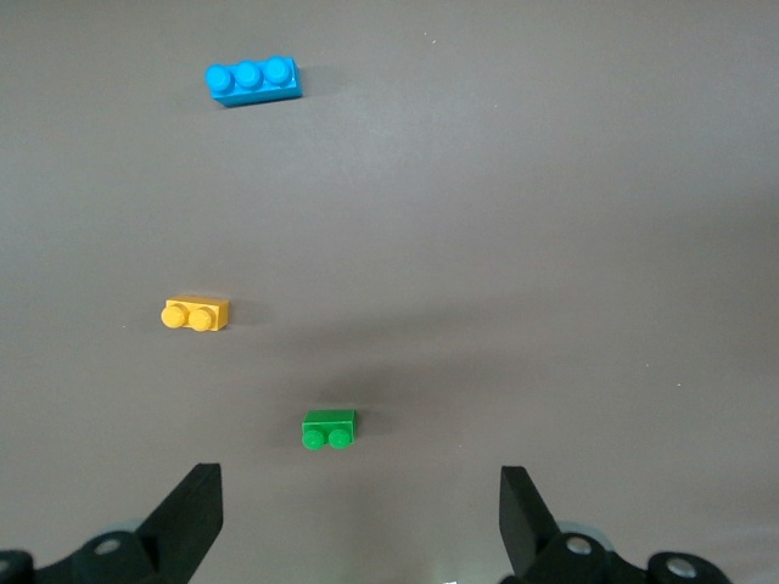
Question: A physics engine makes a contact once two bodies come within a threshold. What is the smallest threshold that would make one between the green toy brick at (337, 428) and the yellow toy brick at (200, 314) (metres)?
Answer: around 0.152 metres

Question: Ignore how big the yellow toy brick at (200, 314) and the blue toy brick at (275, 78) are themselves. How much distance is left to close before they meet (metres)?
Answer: around 0.226 metres

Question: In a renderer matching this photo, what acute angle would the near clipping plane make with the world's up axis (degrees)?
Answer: around 80 degrees

